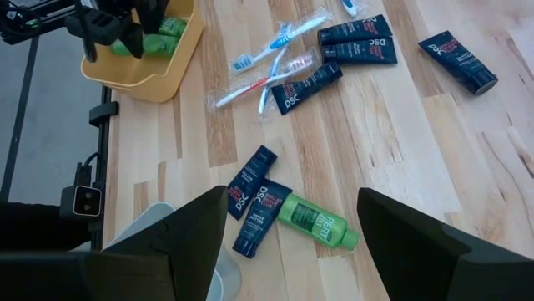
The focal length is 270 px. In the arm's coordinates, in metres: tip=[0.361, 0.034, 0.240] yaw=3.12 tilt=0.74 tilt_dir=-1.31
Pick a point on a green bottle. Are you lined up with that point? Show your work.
Green bottle: pixel (318, 222)
Spot straight below the gripper: (324, 232)
Error right in the picture ≈ -0.006 m
Error up in the picture ≈ 0.011 m
Picture right, in the arm's axes = (cos(yaw), sin(yaw)) = (cos(3.12), sin(3.12)) = (-1.000, 0.022)
Picture up, in the arm's axes = (-sin(yaw), cos(yaw)) = (-0.022, -1.000)
Move = error right × picture right + error up × picture up = -0.006 × (-1.000, 0.022) + 0.011 × (-0.022, -1.000) = (0.006, -0.011) m
New position = tip + move = (0.361, 0.034) + (0.006, -0.011) = (0.367, 0.023) m
Length of the move = √(0.006² + (-0.011)²) = 0.013 m
Lined up (within 0.02 m)? 0.013 < 0.02, so yes
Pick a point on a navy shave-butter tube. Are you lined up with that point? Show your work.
Navy shave-butter tube: pixel (244, 186)
Spot straight below the gripper: (324, 232)
Error right in the picture ≈ -0.103 m
Error up in the picture ≈ 0.061 m
Picture right, in the arm's axes = (cos(yaw), sin(yaw)) = (cos(3.12), sin(3.12)) = (-1.000, 0.022)
Picture up, in the arm's axes = (-sin(yaw), cos(yaw)) = (-0.022, -1.000)
Move = error right × picture right + error up × picture up = -0.103 × (-1.000, 0.022) + 0.061 × (-0.022, -1.000) = (0.102, -0.063) m
New position = tip + move = (0.361, 0.034) + (0.102, -0.063) = (0.463, -0.029) m
Length of the move = √(0.102² + (-0.063)²) = 0.120 m
Lined up (within 0.02 m)? 0.120 ≥ 0.02, so no
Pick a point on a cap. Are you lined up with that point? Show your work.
Cap: pixel (245, 247)
Spot straight below the gripper: (324, 232)
Error right in the picture ≈ -0.096 m
Error up in the picture ≈ -0.016 m
Picture right, in the arm's axes = (cos(yaw), sin(yaw)) = (cos(3.12), sin(3.12)) = (-1.000, 0.022)
Picture up, in the arm's axes = (-sin(yaw), cos(yaw)) = (-0.022, -1.000)
Move = error right × picture right + error up × picture up = -0.096 × (-1.000, 0.022) + (-0.016) × (-0.022, -1.000) = (0.096, 0.014) m
New position = tip + move = (0.361, 0.034) + (0.096, 0.014) = (0.457, 0.048) m
Length of the move = √(0.096² + 0.014²) = 0.097 m
Lined up (within 0.02 m)? 0.097 ≥ 0.02, so no
